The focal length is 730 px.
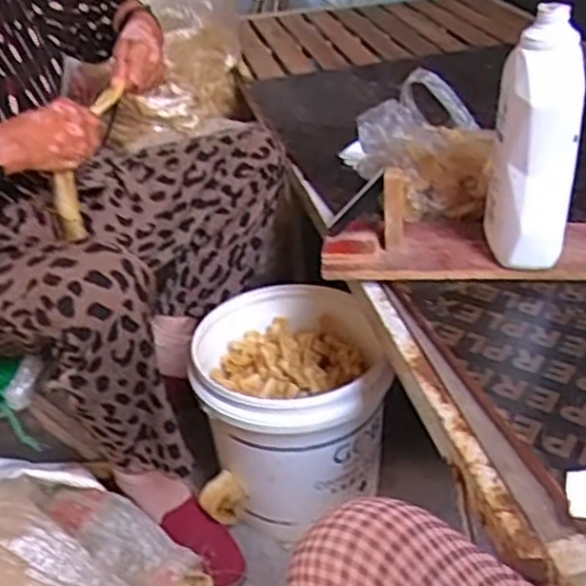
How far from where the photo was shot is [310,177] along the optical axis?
1112 mm

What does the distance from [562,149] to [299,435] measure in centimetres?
44.1

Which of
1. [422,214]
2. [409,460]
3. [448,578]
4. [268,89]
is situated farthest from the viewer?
[268,89]

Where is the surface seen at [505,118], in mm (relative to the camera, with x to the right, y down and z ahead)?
(225, -184, 762)

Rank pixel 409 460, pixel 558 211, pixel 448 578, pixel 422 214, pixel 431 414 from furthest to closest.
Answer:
pixel 409 460
pixel 422 214
pixel 558 211
pixel 431 414
pixel 448 578

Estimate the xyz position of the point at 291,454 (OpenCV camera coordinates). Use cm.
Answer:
(-0.2, 20.1, 90.2)

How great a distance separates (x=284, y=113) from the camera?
1317 millimetres

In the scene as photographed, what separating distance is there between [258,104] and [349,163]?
31.8 centimetres

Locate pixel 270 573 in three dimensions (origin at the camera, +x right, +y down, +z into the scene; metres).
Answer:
(-0.030, 0.368, 0.960)

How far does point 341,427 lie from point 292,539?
0.21 meters

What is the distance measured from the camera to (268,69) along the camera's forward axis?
158.2 cm

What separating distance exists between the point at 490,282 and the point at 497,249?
44 mm

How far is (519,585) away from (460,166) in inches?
23.94

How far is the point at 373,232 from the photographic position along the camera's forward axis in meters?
0.88

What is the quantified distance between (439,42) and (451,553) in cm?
154.3

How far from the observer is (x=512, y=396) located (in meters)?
0.66

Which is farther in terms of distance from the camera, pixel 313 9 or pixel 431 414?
pixel 313 9

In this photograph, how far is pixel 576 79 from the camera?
738 millimetres

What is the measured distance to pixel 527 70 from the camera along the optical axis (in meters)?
0.73

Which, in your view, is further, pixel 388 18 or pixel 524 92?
pixel 388 18

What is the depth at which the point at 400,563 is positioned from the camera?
1.409 feet

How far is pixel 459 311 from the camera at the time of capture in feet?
2.55

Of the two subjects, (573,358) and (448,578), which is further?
(573,358)
